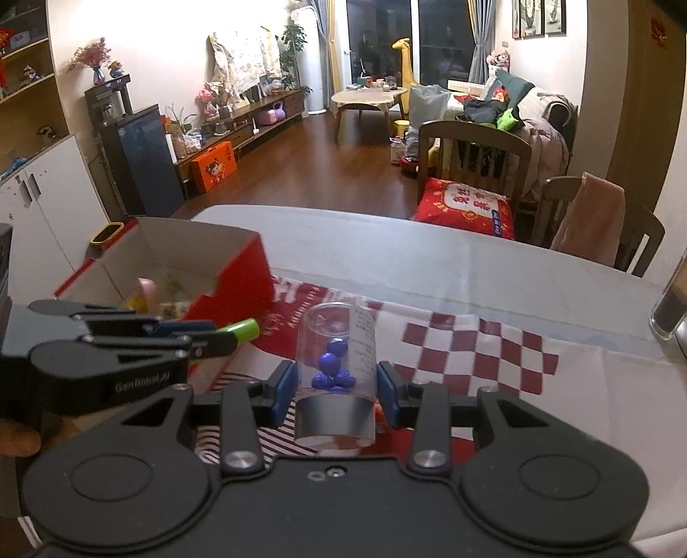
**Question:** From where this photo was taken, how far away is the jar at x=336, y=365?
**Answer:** 123 millimetres

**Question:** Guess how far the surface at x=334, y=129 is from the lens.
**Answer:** 3530 millimetres

